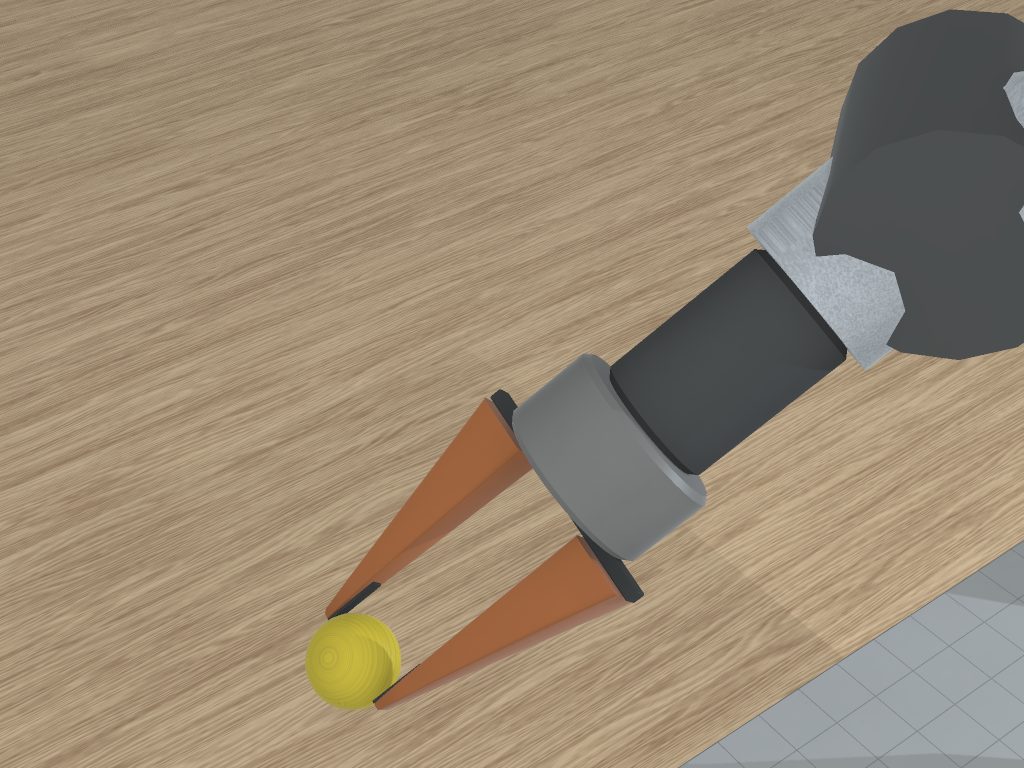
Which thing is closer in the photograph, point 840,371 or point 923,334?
point 923,334

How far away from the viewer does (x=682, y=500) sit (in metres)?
0.52

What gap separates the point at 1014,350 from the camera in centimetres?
257.9

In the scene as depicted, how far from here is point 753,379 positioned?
51.1 cm

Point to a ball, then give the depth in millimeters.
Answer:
(352, 660), 555 millimeters

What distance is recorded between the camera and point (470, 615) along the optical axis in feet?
6.95

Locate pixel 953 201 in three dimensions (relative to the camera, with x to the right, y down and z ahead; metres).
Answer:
(0.150, -0.062, 0.468)

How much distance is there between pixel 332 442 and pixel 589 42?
1.75 meters

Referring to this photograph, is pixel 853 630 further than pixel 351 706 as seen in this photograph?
Yes

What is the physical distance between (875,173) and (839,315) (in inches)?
2.12

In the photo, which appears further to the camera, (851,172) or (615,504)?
(615,504)

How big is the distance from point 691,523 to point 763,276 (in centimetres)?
177.5

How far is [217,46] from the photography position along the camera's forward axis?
3866 mm

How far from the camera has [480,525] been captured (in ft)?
7.47

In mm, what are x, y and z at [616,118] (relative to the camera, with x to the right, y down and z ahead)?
(258, -656, 3402)

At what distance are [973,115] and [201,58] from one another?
3.59 meters

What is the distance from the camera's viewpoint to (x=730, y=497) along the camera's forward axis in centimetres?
229.9

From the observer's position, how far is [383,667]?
1.837ft
